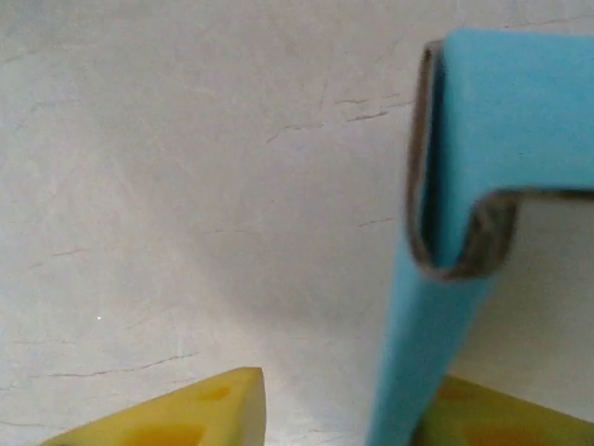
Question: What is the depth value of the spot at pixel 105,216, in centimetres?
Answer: About 14.0 cm

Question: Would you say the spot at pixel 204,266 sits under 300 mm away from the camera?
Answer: Yes

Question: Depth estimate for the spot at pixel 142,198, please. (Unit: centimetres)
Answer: About 13.8 cm

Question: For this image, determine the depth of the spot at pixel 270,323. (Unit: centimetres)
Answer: About 13.5 cm

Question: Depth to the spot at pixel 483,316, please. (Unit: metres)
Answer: About 0.126 m

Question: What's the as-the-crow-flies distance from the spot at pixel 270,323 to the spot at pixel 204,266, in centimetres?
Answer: About 2.3 cm

